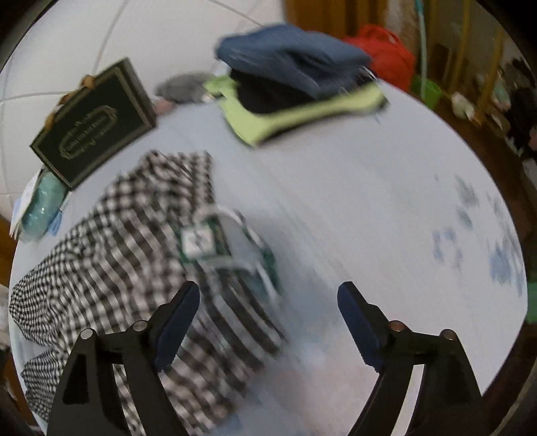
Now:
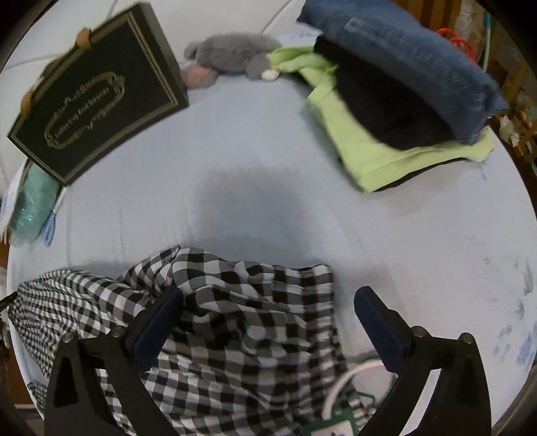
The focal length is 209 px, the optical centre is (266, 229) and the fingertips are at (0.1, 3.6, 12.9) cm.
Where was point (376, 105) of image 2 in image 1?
[251, 95]
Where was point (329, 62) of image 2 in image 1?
[235, 81]
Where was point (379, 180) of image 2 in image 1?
[256, 136]
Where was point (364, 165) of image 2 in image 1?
[246, 131]
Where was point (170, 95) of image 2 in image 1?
[144, 120]
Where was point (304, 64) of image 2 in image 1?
[222, 86]
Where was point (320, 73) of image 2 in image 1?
[230, 89]
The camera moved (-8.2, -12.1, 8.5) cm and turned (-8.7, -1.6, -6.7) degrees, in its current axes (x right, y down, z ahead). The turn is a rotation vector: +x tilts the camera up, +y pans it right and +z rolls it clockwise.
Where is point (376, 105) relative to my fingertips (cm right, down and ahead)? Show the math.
Same point in image 1: (251, 95)
Lens distortion: too large to triangulate
Depth by eye ≈ 13.6 cm
Right of the camera ≈ 9.4 cm
Down from the camera ≈ -10.6 cm
Offset = (right, down, depth) - fingertips = (9.4, -10.6, 13.6) - (0.1, 3.6, 12.9) = (9.3, -14.2, 0.7) cm
Would the fingertips close on that exact spot? no
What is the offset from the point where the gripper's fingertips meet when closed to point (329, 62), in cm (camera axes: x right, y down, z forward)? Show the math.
Same point in image 1: (235, 81)
Lens distortion: too large to triangulate
Depth by eye ≈ 16.5 cm
Right of the camera ≈ 6.9 cm
Down from the camera ≈ -18.2 cm
Offset = (right, down, depth) - fingertips = (6.9, -18.2, 16.5) - (0.1, 3.6, 12.9) = (6.8, -21.8, 3.6) cm
Would the fingertips close on that exact spot? no
